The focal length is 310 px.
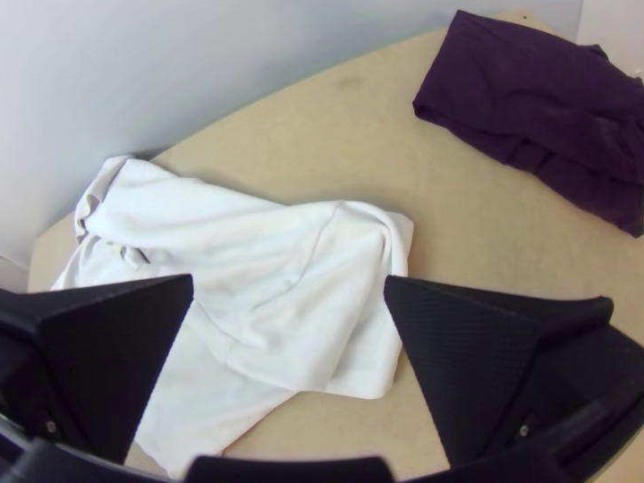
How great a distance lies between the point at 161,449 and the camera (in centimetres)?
27.7

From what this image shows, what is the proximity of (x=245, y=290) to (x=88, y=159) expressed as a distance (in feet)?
1.434

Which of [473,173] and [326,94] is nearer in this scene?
[473,173]

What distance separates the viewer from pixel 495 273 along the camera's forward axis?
0.229 meters

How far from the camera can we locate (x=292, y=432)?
0.806 feet

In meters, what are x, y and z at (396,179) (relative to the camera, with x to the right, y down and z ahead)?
(0.072, -0.058, 0.284)

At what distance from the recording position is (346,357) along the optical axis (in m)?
0.243

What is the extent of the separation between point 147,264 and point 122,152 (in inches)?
9.78

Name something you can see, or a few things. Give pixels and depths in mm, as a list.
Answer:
- shirt (281,267): 281 mm

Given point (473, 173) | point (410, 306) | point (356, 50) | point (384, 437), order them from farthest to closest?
1. point (356, 50)
2. point (473, 173)
3. point (384, 437)
4. point (410, 306)

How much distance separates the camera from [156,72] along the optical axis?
34.2 centimetres

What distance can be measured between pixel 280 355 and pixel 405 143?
232 millimetres

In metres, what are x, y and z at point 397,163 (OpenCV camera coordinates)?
(0.075, -0.075, 0.288)

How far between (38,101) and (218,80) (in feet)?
1.039

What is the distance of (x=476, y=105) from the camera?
0.239 m

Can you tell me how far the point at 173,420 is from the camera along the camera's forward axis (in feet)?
0.931

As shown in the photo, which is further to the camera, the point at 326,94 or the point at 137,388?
the point at 326,94

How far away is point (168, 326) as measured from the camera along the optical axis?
84 mm
